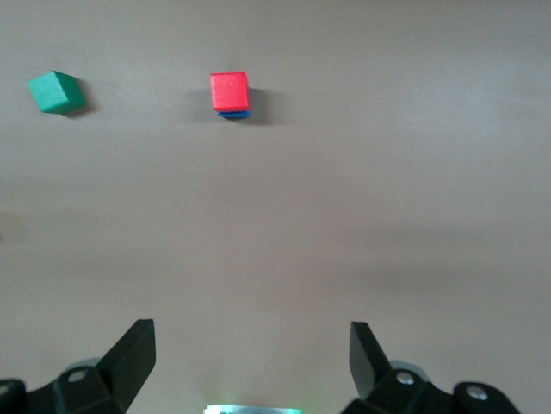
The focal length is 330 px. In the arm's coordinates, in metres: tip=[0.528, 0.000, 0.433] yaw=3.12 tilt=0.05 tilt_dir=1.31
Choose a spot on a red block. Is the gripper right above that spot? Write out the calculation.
Red block: at (228, 86)
Where the gripper would land: (272, 201)
Offset right in the picture ≈ -0.058 m
Offset up in the picture ≈ 0.178 m
Picture right, in the arm's axes = (cos(yaw), sin(yaw)) = (cos(3.12), sin(3.12)) = (-1.000, 0.022)
Picture up, in the arm's axes = (-sin(yaw), cos(yaw)) = (-0.022, -1.000)
Move = offset right × picture right + offset up × picture up = -0.058 × (-1.000, 0.022) + 0.178 × (-0.022, -1.000) = (0.054, -0.179) m
Target = tip + move = (0.528, 0.000) + (0.054, -0.179) = (0.582, -0.179) m
Length of the move = √(0.054² + (-0.179)²) = 0.187 m
Lined up (within 0.02 m)? 0.187 ≥ 0.02, so no
